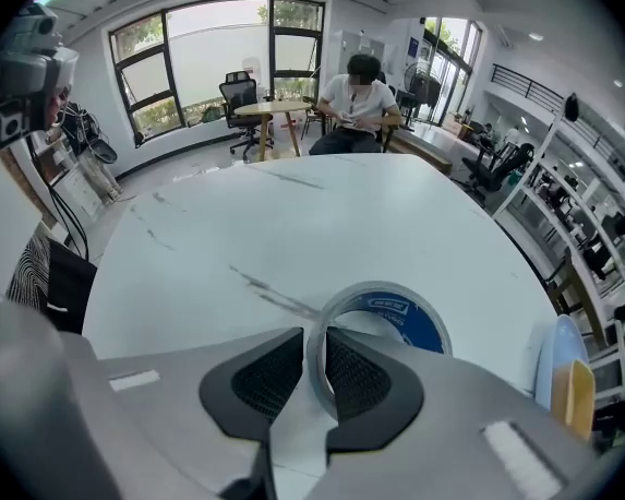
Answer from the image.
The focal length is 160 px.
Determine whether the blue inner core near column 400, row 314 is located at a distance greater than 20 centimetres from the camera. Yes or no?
No
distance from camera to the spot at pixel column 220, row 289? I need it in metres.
Roughly 0.143 metres
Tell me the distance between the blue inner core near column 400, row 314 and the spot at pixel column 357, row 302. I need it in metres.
Roughly 0.038 metres
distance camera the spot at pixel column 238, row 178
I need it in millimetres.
Roughly 256 millimetres
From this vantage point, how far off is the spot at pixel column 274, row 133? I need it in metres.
Roughly 2.396 metres
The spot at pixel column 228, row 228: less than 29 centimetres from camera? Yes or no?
Yes
